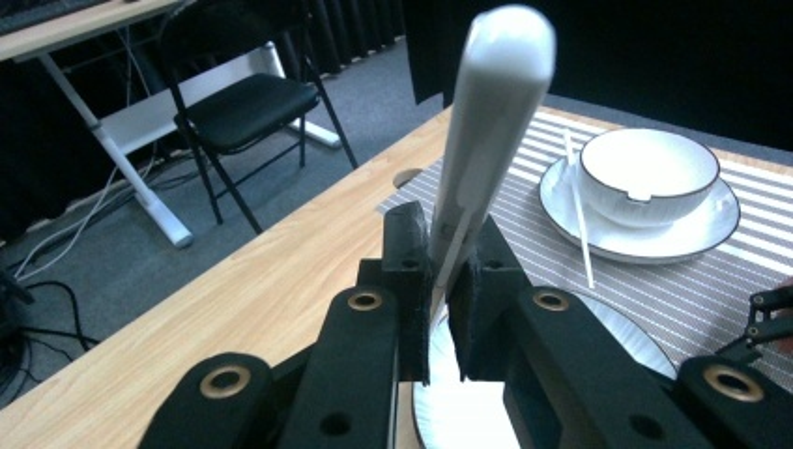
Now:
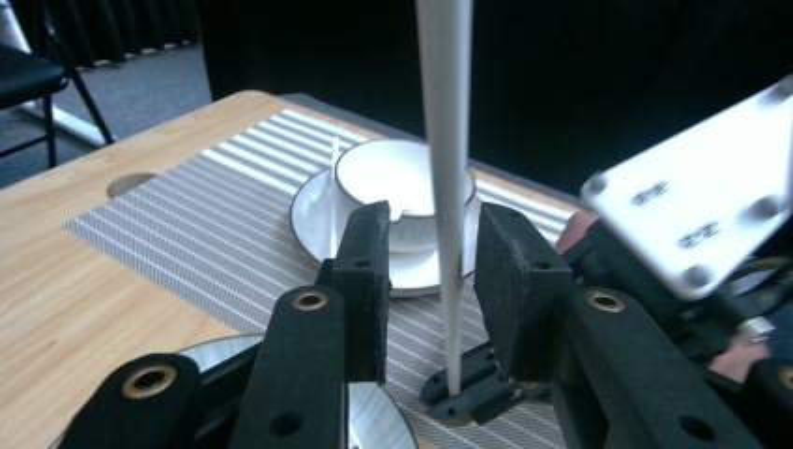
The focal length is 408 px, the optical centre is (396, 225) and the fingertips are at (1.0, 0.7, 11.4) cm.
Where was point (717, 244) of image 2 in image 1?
out of view
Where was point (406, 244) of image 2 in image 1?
[651, 220]
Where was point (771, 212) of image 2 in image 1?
out of view
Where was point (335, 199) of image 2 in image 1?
[576, 184]
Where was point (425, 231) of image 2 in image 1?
[669, 208]
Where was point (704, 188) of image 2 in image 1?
out of view
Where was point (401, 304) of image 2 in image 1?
[662, 269]
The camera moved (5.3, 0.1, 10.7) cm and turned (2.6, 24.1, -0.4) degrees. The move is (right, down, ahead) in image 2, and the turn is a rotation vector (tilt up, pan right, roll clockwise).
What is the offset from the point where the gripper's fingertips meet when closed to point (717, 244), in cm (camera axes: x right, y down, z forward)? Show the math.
Same point in image 1: out of view, so can't triangulate
Depth by eye ≈ 12.7 cm
Right of the camera = (x - centre x) * depth / focal length = (717 - 396) * 12.7 / 408 = 10.0 cm
Down from the camera = (y - centre y) * depth / focal length = (244 - 225) * 12.7 / 408 = 0.6 cm
Offset = (right, down, depth) - fingertips = (10.0, 0.6, 12.7) - (1.0, 0.7, 11.4) = (9.0, -0.1, 1.3) cm
Would closing now pinch that exact spot? no
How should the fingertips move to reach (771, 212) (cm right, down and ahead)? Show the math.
Same point in image 1: out of view, so can't triangulate
Depth by eye ≈ 12.5 cm
Right of the camera = (x - centre x) * depth / focal length = (771 - 396) * 12.5 / 408 = 11.5 cm
Down from the camera = (y - centre y) * depth / focal length = (212 - 225) * 12.5 / 408 = -0.4 cm
Offset = (right, down, depth) - fingertips = (11.5, -0.4, 12.5) - (1.0, 0.7, 11.4) = (10.5, -1.1, 1.1) cm
Would closing now pinch that exact spot? no
